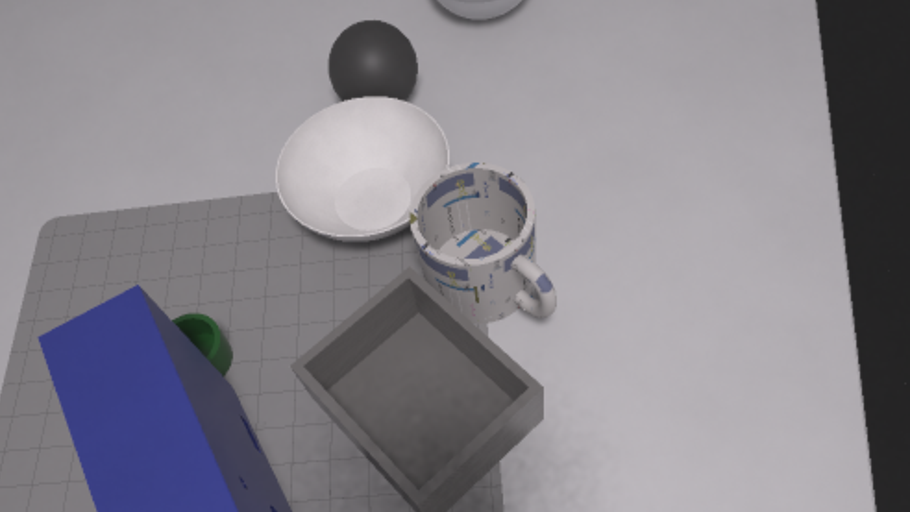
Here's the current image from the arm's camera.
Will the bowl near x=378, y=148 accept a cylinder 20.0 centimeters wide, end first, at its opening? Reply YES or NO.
NO.

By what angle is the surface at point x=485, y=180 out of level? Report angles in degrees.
90

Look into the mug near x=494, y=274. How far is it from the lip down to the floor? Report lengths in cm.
6.4

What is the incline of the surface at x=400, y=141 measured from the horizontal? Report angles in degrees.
47

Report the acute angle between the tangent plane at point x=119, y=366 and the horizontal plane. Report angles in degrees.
0

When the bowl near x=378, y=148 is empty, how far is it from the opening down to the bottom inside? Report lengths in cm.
3.9

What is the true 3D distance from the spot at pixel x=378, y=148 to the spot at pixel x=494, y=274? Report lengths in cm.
16.7

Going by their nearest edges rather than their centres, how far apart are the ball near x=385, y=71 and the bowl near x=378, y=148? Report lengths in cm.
0.5

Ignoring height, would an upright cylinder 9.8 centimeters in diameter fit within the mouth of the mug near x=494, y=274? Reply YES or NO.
NO.

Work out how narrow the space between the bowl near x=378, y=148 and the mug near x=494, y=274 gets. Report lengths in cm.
0.5

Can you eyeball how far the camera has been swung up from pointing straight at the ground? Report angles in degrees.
33

